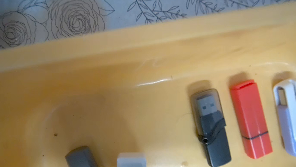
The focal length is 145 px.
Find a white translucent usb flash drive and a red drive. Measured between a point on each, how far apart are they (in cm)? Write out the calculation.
White translucent usb flash drive: pixel (131, 166), depth ≈ 8.7 cm
Red drive: pixel (250, 120), depth ≈ 10.4 cm
Difference in the image plane ≈ 8.9 cm
Depth difference = 10.4 − 8.7 = 1.7 cm
Total distance = √(difference in the image plane² + depth difference²) = √(8.9² + 1.7²) = 9.1 cm
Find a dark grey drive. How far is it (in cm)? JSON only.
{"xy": [212, 130], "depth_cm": 10.4}
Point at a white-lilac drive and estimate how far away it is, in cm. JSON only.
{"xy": [293, 117], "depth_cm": 10.5}
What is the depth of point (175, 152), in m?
0.107
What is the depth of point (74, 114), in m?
0.100
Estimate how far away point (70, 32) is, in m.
0.098
